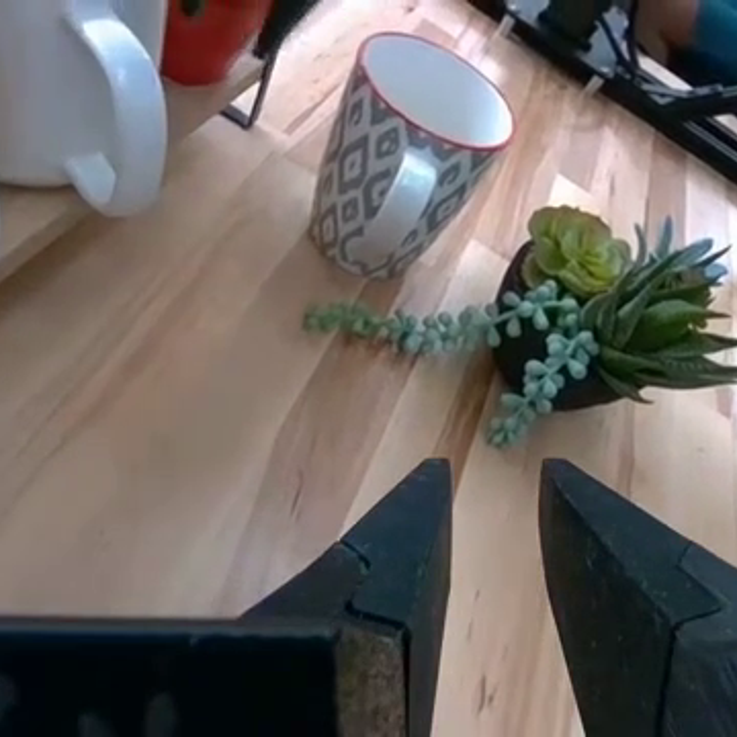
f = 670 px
Measuring sideways from the dark pot at (586, 392), which edge of the frame, right or left, could a ruler reach only in the longest distance?
[A] left
[B] right
Answer: [A] left
Pushing the small plant at (627, 338) over toward the grey-patterned white mug at (449, 140): right or left, camera view?
[A] left
[B] right
Answer: [A] left
To make the small plant at (627, 338)'s bounding box enclose the grey-patterned white mug at (449, 140) as well, do you extend it on the right or left side?
[A] right
[B] left
Answer: [B] left
